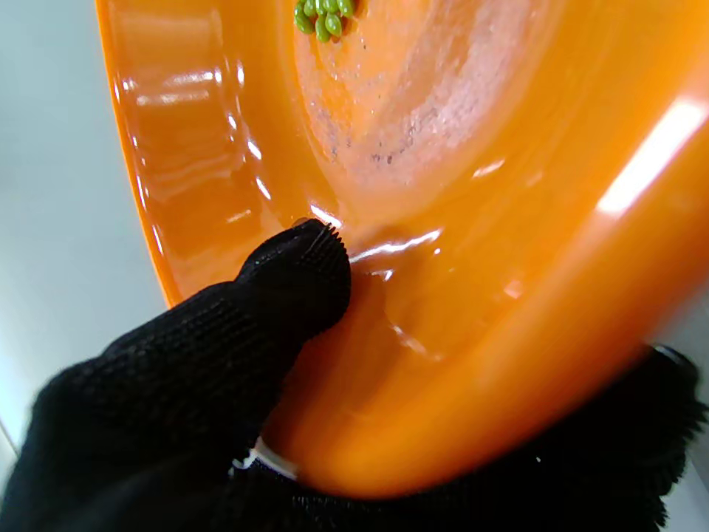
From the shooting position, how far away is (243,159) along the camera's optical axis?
0.147m

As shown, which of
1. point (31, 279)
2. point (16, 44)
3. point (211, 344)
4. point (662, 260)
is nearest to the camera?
point (662, 260)

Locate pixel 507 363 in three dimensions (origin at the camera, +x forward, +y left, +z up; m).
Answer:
(0.050, -0.019, -0.012)

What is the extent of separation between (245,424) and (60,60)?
377 millimetres

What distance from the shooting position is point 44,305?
0.282m

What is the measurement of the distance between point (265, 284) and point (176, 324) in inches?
0.68

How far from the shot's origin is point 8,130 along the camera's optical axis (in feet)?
0.978

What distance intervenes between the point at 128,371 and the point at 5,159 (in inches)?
13.07

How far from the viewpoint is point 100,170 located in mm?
304

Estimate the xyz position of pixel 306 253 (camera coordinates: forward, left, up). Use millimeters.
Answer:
(86, 10, 2)

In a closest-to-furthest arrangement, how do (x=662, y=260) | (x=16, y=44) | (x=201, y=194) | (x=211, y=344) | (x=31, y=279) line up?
(x=662, y=260)
(x=211, y=344)
(x=201, y=194)
(x=31, y=279)
(x=16, y=44)

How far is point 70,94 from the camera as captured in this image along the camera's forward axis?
314 mm

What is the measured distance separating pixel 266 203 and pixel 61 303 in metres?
0.228

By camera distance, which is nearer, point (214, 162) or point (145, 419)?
point (145, 419)

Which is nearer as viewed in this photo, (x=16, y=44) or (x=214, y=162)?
(x=214, y=162)

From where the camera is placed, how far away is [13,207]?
0.286 meters

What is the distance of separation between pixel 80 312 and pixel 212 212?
0.211 m

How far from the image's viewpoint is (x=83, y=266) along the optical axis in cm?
29.0

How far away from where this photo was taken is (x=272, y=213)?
145 millimetres

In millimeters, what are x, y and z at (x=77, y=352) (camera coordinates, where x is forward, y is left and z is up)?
(285, 195, -61)

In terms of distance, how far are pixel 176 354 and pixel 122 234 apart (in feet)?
0.916

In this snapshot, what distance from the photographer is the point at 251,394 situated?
6.5 centimetres

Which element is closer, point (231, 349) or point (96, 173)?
point (231, 349)
